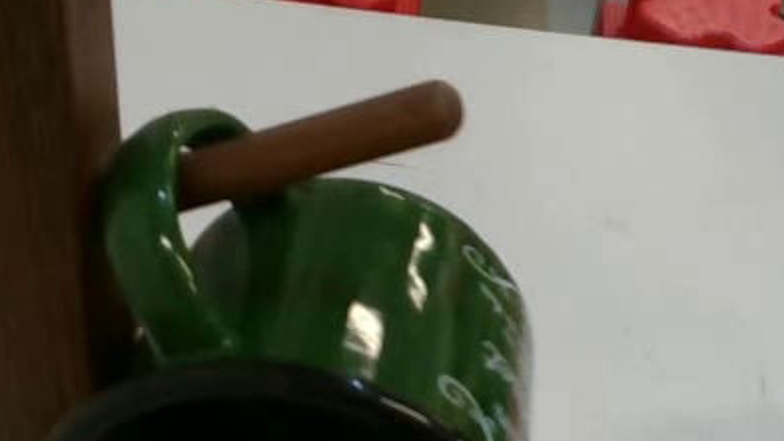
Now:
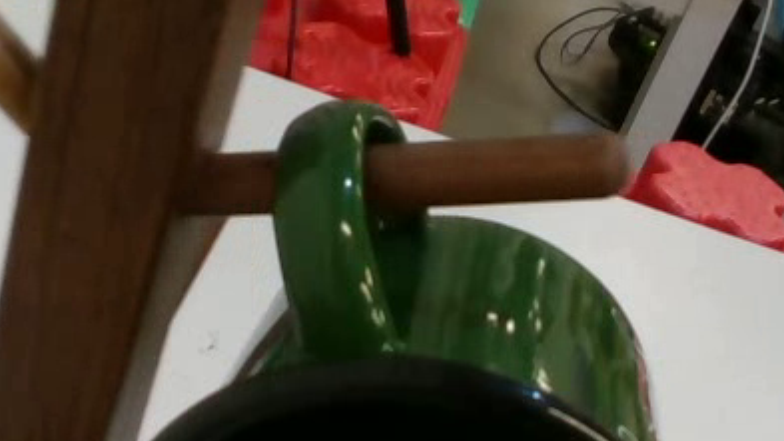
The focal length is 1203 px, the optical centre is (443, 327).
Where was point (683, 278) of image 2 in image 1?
[682, 107]
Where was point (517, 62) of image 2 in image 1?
out of view
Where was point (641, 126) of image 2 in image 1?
out of view
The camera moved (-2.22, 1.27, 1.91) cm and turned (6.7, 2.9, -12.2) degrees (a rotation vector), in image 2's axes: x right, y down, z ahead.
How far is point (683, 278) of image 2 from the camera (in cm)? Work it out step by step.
Same point in image 1: (682, 107)
Lens distortion: small
Corrected for the turn = (682, 107) rotated by (-6.7, -2.9, 12.2) degrees = (643, 298)
Parallax in x = 643 − 683 = -40 px
Pixels from centre = 643 − 443 = 200 px
Depth = (focal length × move right − pixels from centre × move ahead) ÷ parallax = (1203 × (-2.22) − 200 × 1.91) ÷ (-40) = (-2670.66 − 382) ÷ (-40) = -3052.66 ÷ (-40) = 76.3 cm
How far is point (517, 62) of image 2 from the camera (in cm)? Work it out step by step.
Same point in image 1: out of view, so can't triangulate
Depth by eye ≈ 230.9 cm
